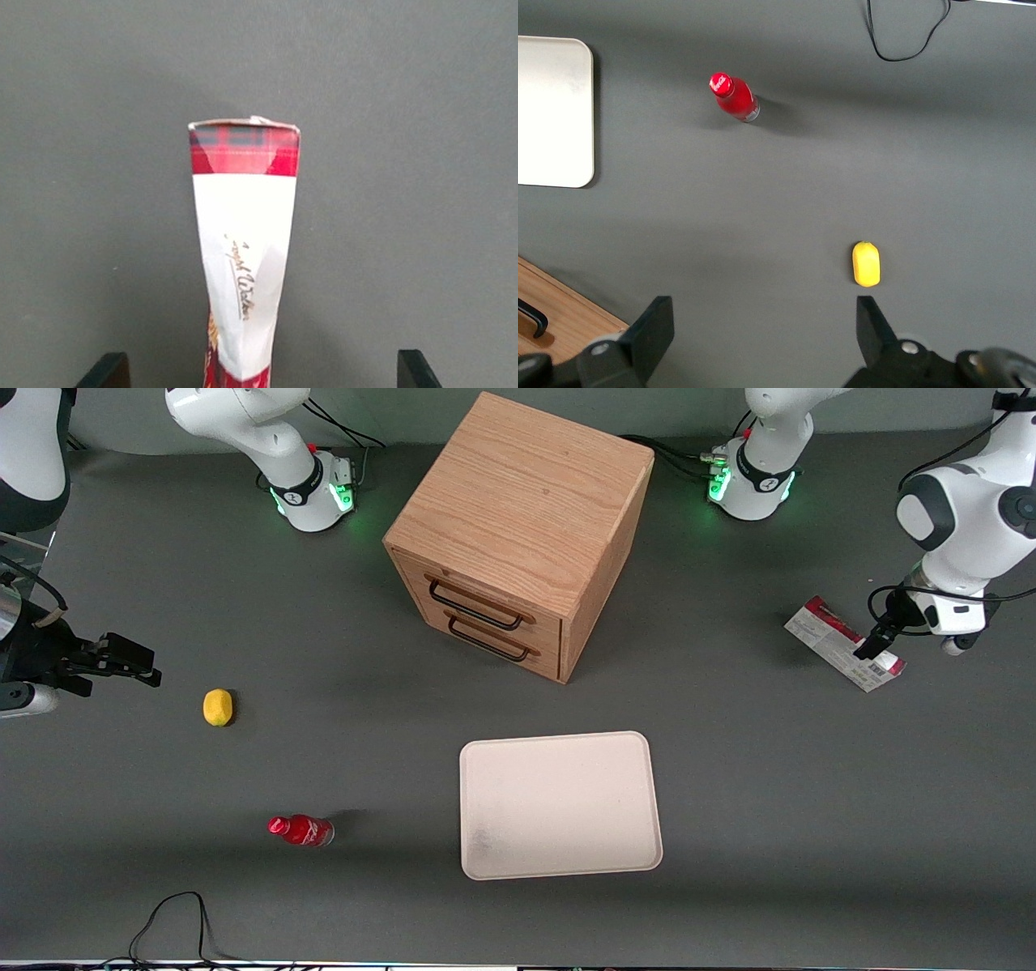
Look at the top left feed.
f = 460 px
From the end effector fingertips to the box at <239, 308> it is 1.8 centimetres.
